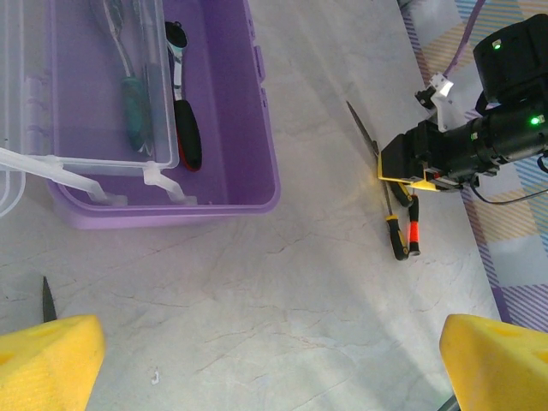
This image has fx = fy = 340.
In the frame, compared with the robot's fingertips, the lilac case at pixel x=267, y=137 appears higher.
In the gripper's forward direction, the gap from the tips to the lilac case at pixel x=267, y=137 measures 19.9 centimeters.
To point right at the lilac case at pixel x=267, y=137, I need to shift 0.2 centimeters to the left and 0.4 centimeters up.
